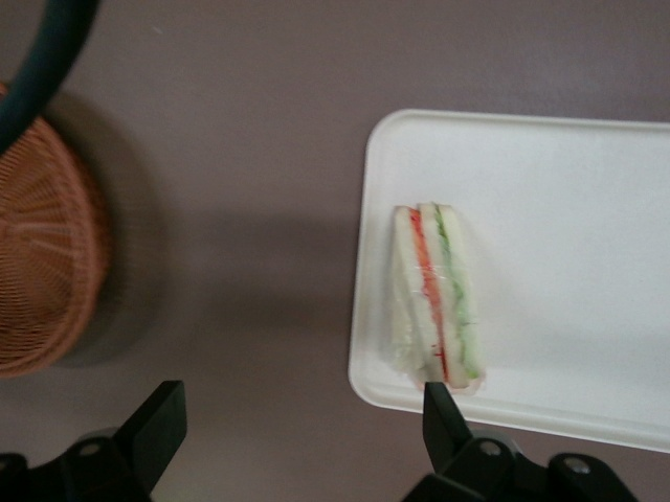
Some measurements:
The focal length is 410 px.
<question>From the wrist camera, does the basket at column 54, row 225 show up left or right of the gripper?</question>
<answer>Left.</answer>
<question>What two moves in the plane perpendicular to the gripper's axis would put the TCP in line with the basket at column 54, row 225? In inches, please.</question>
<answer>Left by 10.3 inches / up by 1.7 inches.</answer>
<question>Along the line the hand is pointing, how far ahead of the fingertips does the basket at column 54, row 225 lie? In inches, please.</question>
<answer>9.4 inches.</answer>
